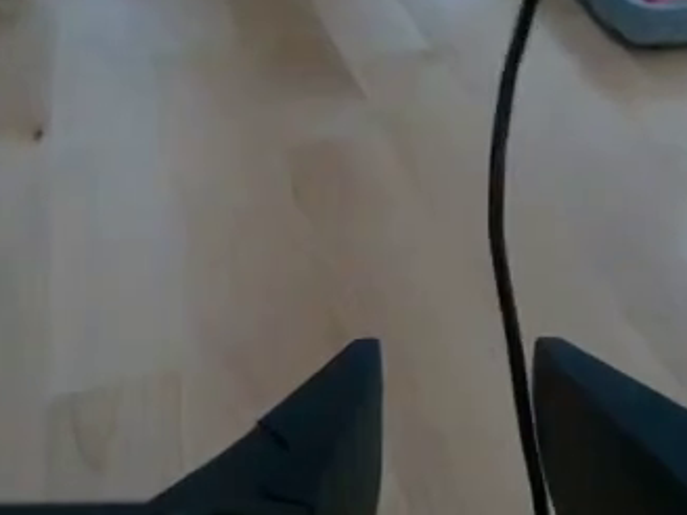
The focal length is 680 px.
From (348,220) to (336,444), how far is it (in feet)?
0.580

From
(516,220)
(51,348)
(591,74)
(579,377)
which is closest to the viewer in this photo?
(579,377)

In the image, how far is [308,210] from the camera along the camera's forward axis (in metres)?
0.249

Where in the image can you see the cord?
[499, 229]

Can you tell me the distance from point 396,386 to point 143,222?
11.2 centimetres

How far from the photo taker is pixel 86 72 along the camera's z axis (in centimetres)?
32.1

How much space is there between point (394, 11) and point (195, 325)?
215 mm

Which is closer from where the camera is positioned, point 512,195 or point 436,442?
point 436,442

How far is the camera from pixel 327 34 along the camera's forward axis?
0.337 m

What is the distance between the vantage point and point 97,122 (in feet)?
0.961

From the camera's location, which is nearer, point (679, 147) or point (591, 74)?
point (679, 147)

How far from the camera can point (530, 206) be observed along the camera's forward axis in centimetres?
24.6

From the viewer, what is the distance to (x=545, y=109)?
11.29 inches

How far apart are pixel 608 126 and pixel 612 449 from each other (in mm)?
230

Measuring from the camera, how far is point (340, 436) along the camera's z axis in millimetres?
73

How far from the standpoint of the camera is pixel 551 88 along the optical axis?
0.298 m

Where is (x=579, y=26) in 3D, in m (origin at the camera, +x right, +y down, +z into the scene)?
(0.120, -0.117, 0.336)

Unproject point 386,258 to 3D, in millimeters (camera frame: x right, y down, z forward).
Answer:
(15, 0, 232)
